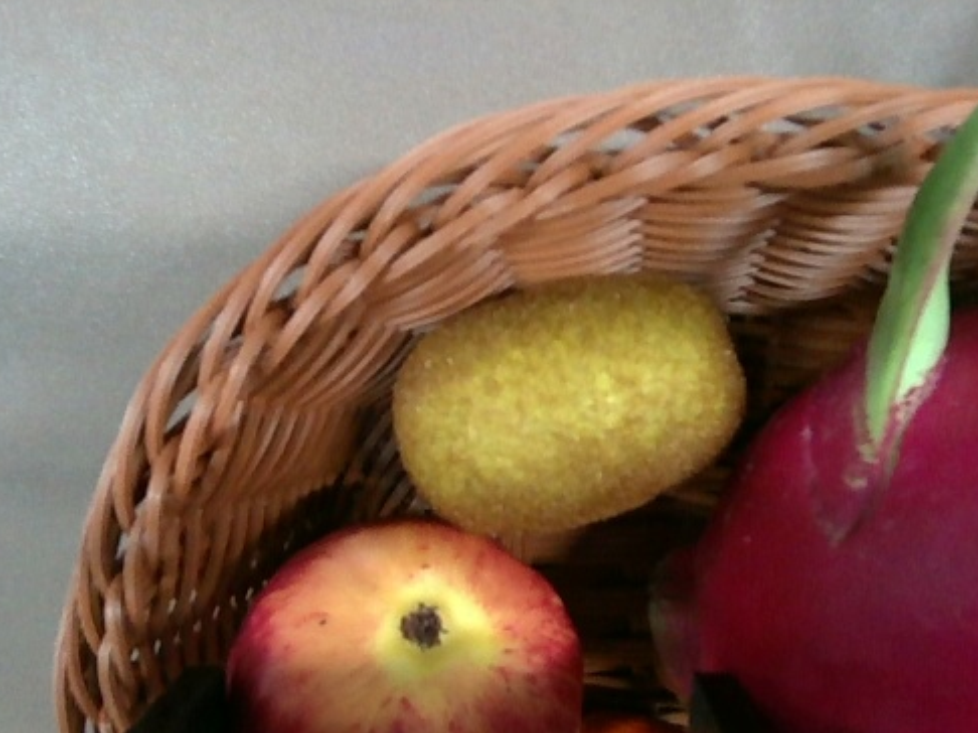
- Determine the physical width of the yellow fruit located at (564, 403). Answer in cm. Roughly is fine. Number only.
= 4
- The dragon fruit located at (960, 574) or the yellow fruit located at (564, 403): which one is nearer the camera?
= dragon fruit
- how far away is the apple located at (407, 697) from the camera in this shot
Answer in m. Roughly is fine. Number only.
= 0.13
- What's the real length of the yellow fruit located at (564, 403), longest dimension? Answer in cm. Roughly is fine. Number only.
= 6
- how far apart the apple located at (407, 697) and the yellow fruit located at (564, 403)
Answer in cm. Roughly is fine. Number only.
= 6
